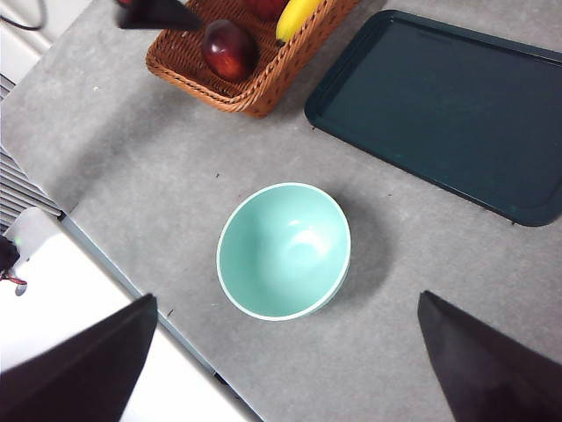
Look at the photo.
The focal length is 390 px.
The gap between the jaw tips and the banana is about 390 mm.
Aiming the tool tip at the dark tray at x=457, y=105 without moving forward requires 162 mm to the right and 27 mm up.
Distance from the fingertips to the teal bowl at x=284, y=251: 265 mm.
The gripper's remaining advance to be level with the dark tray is 286 mm.
